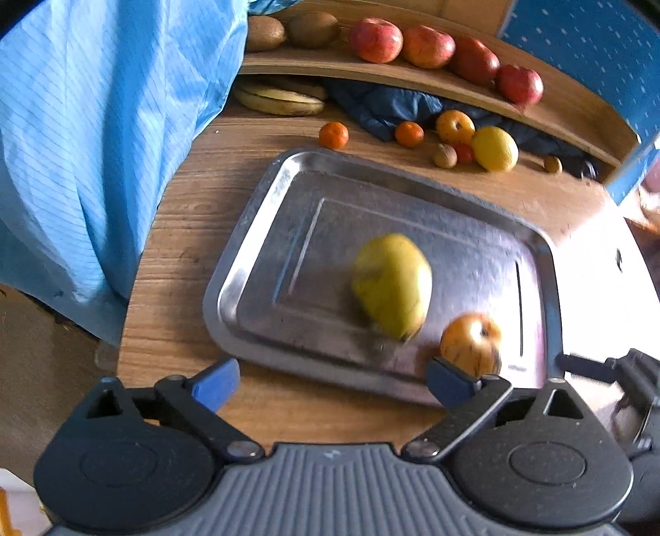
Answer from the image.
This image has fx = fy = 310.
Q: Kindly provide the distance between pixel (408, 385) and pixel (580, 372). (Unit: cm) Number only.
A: 13.3
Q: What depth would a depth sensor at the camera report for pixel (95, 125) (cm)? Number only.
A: 15.2
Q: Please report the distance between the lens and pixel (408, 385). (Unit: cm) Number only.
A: 18.3
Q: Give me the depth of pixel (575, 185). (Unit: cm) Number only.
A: 35.4
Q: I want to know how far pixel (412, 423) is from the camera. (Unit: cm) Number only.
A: 18.4
